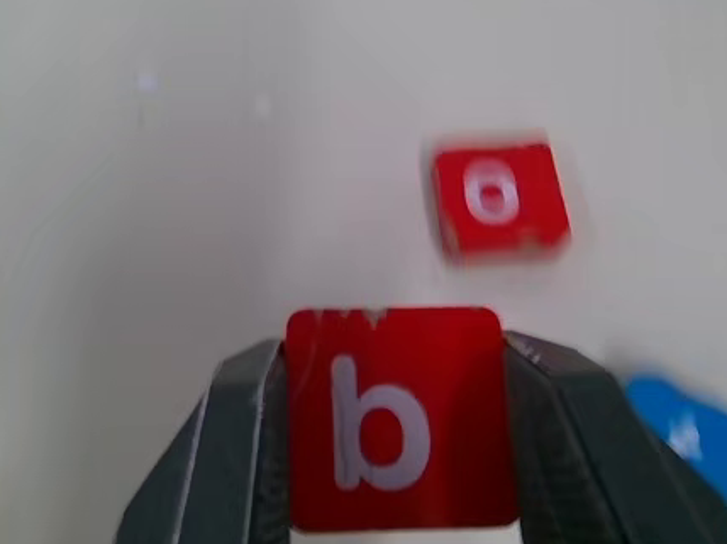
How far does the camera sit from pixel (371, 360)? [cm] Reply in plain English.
From where the picture was taken, pixel (371, 360) is about 9.6 centimeters away.

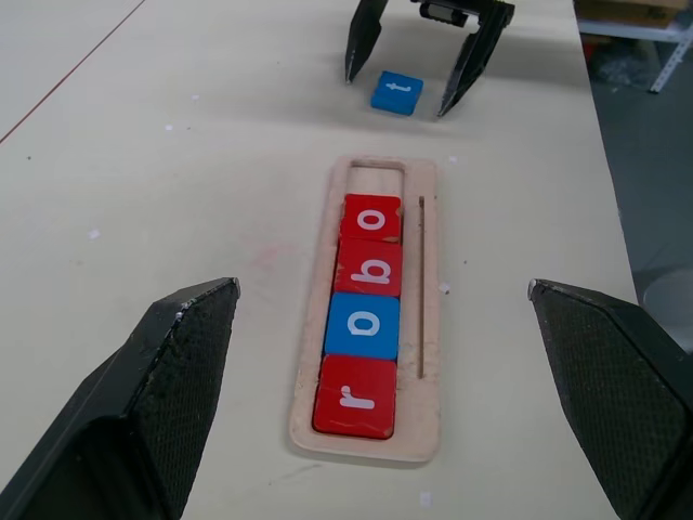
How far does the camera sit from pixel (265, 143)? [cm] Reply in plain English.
From where the picture was taken, pixel (265, 143) is about 25.7 centimeters away.

